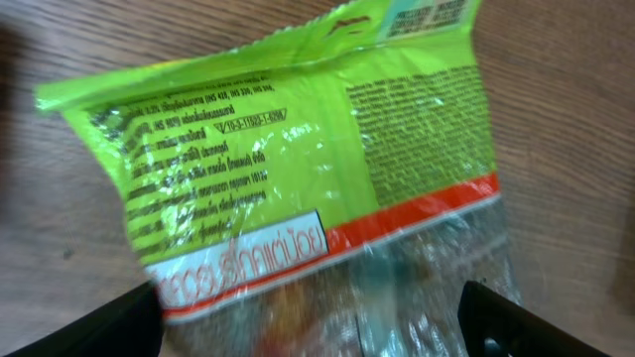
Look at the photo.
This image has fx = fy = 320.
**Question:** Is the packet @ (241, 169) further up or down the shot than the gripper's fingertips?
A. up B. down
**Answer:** A. up

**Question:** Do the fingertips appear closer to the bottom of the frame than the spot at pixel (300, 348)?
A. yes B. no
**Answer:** B. no

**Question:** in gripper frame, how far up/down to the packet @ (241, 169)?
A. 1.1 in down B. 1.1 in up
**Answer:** B. 1.1 in up

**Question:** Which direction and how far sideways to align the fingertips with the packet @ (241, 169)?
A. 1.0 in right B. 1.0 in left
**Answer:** B. 1.0 in left

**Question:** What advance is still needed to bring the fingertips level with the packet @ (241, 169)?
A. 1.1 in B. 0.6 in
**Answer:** A. 1.1 in

